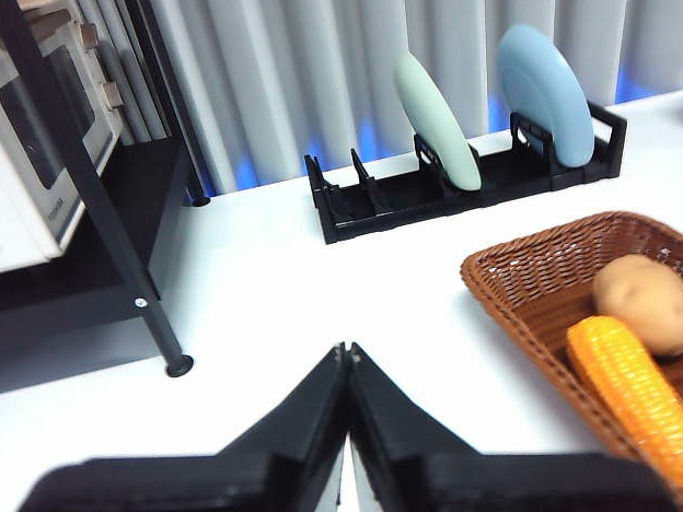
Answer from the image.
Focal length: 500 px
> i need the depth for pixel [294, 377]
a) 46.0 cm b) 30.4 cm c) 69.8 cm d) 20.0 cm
a) 46.0 cm
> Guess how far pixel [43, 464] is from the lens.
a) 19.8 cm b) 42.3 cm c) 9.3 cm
b) 42.3 cm
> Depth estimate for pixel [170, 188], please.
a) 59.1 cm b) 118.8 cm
a) 59.1 cm
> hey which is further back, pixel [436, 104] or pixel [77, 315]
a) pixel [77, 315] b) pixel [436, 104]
b) pixel [436, 104]
